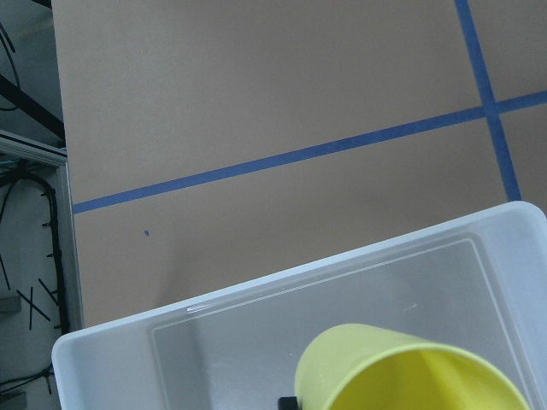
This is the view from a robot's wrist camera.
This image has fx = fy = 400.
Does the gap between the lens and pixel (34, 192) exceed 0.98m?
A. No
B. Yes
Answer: B
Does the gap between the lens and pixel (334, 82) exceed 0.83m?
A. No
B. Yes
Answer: A
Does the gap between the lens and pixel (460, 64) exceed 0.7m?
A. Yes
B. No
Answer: B
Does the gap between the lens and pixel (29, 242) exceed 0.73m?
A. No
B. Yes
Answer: B
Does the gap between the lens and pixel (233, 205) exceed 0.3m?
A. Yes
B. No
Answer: A
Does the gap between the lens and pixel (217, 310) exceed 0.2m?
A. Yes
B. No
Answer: A
